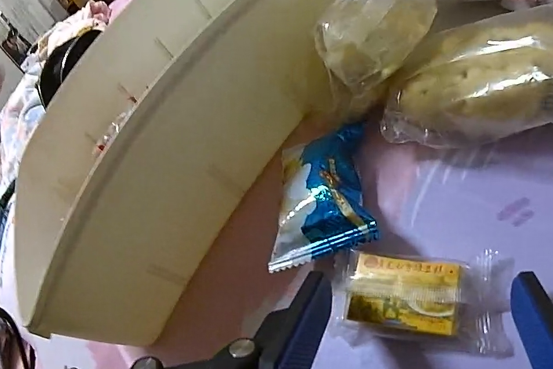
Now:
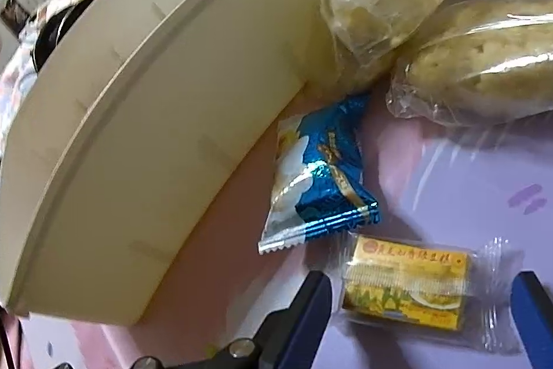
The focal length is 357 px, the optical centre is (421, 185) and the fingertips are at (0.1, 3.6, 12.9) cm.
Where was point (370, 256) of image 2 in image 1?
[371, 270]
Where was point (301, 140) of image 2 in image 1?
[303, 167]
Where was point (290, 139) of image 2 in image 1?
[294, 167]
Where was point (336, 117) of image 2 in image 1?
[335, 145]
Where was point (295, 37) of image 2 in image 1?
[294, 70]
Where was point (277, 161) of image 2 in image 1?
[283, 187]
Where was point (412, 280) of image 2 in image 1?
[409, 290]
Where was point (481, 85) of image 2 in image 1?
[467, 109]
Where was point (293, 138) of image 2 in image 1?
[296, 166]
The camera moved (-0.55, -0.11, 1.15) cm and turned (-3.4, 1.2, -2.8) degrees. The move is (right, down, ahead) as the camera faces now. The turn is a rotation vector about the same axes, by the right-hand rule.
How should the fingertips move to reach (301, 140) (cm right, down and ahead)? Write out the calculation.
Same point in image 1: (303, 167)
Lens distortion: small
With the camera's turn undone = (303, 167) rotated by (3.4, -1.2, 2.8) degrees = (296, 139)
Parallax in x = 296 - 301 = -5 px, too small to triangulate
Depth by eye ≈ 13.6 cm
Right of the camera ≈ -4.8 cm
Down from the camera ≈ -1.8 cm
Offset = (right, down, depth) - fingertips = (-4.8, -1.8, 13.6) - (0.1, 3.6, 12.9) = (-4.9, -5.4, 0.7) cm
If I closed now, would that point be between the fingertips? no
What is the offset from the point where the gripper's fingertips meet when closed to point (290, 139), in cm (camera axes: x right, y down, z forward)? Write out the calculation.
Same point in image 1: (294, 167)
Lens distortion: small
With the camera's turn undone = (294, 167) rotated by (3.4, -1.2, 2.8) degrees = (286, 139)
Parallax in x = 286 - 290 = -4 px, too small to triangulate
Depth by eye ≈ 14.2 cm
Right of the camera ≈ -5.5 cm
Down from the camera ≈ -1.9 cm
Offset = (right, down, depth) - fingertips = (-5.5, -1.9, 14.2) - (0.1, 3.6, 12.9) = (-5.6, -5.5, 1.3) cm
If I closed now, would that point be between the fingertips? no
